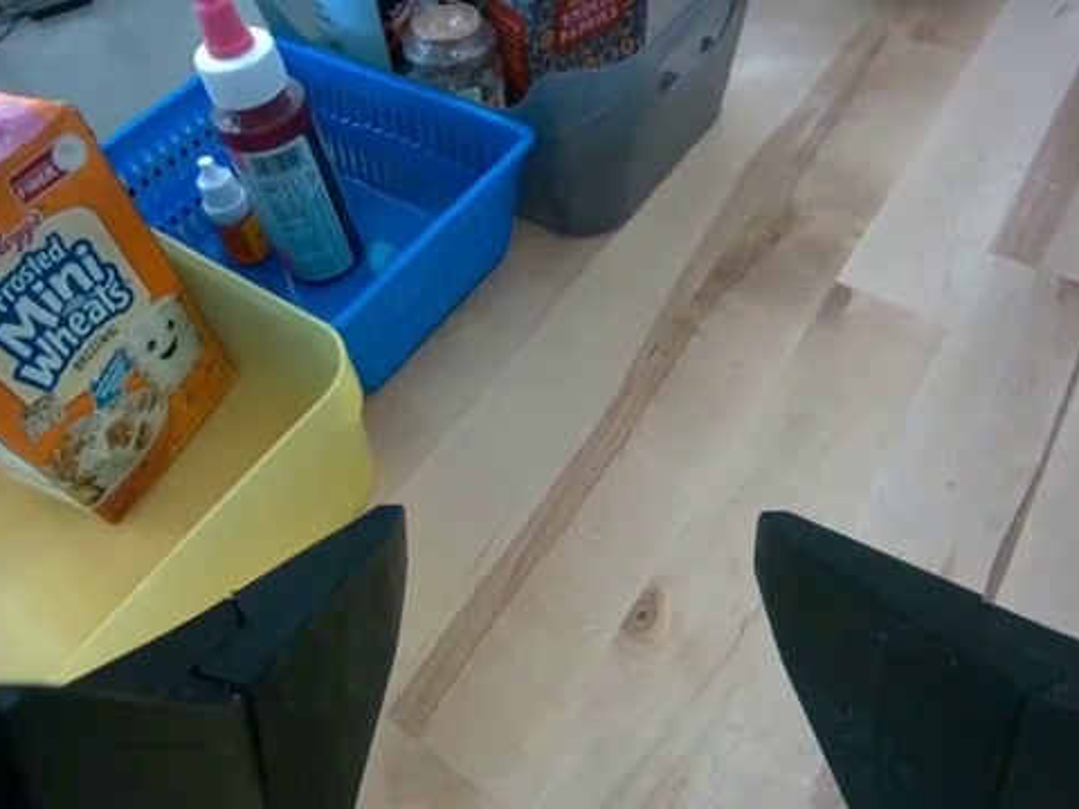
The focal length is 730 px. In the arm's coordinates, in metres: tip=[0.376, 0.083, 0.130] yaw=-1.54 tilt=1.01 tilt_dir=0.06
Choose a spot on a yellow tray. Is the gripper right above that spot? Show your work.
Yellow tray: pixel (243, 482)
Where the gripper would land: (576, 740)
Gap right in the image ≈ -0.082 m
Gap up in the image ≈ 0.045 m
Image right, in the arm's axes = (cos(yaw), sin(yaw)) = (cos(-1.54), sin(-1.54)) = (0.031, -1.000)
Image up, in the arm's axes = (-sin(yaw), cos(yaw)) = (1.000, 0.031)
Move = gap right * image right + gap up * image up = -0.082 * (0.031, -1.000) + 0.045 * (1.000, 0.031) = (0.042, 0.083) m
New position = tip + move = (0.376, 0.083) + (0.042, 0.083) = (0.418, 0.166) m
Length of the move = sqrt(0.042^2 + 0.083^2) = 0.093 m
Lined up (within 0.02 m)? 0.093 >= 0.02, so no
